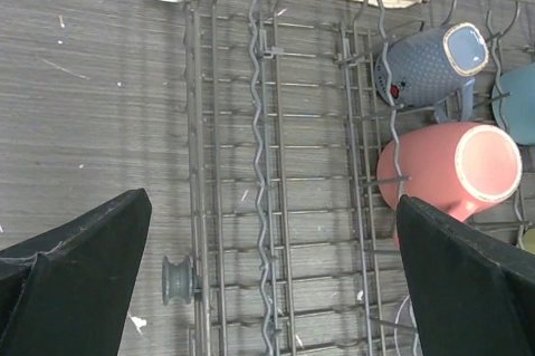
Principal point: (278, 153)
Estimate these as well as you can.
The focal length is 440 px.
How far is the grey-blue mug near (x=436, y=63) from the closed-fingertip point along each camera axis (x right, y up, z backward)? Report x, y, z in millimetres, measured from the fingertips. (131, 91, -207)
